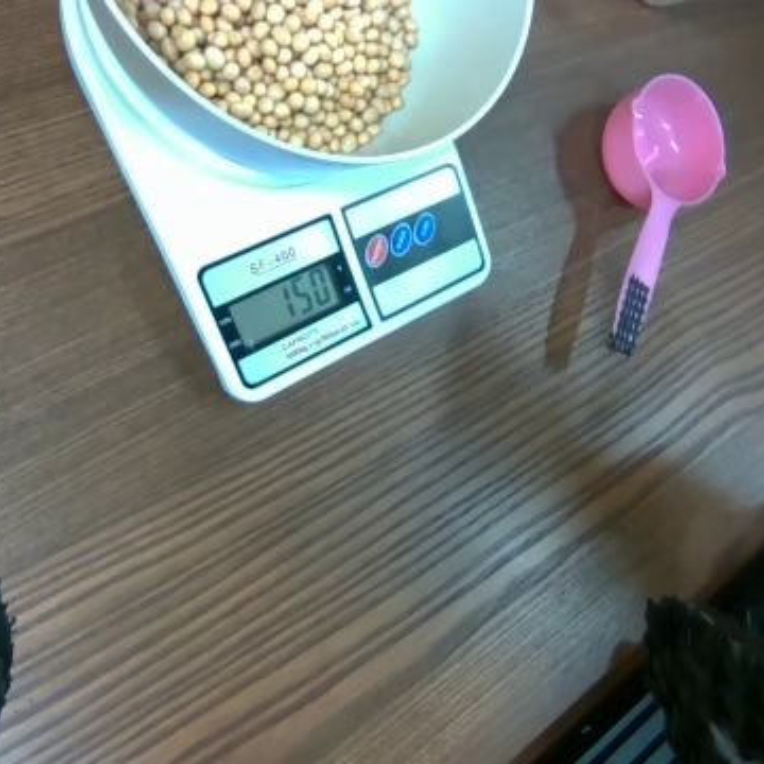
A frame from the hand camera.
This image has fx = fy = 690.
gripper pushed 20 inches where it points... still short of the pink scoop?
no

gripper pushed 10 inches where it points... still short of the display?
no

What lateral and vertical jog brings the TCP onto the line toward the pink scoop?
right by 7.4 inches and up by 1.0 inches

Tell me the sideways distance I'd have to cover to line up with the display.
left by 0.8 inches

